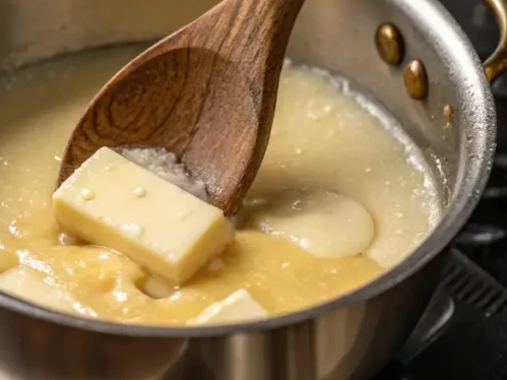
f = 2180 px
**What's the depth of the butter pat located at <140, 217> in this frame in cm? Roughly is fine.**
65 centimeters

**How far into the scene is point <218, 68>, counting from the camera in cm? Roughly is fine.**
69 centimeters

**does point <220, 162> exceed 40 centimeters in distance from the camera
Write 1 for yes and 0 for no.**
1

